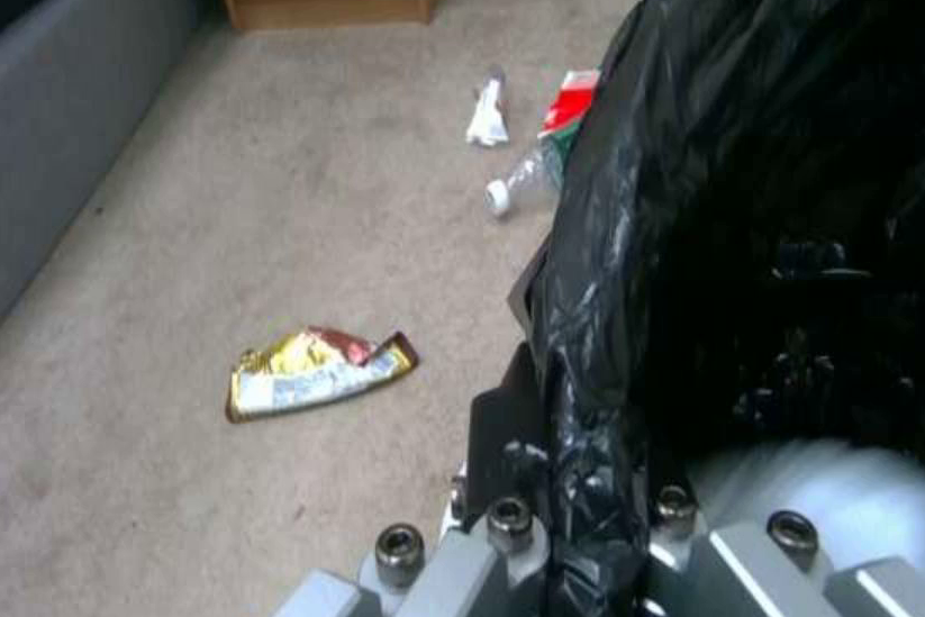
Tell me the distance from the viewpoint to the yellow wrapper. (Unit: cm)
Maybe 59.3 centimetres.
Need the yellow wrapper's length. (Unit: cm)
Around 19.5 centimetres, longest side.
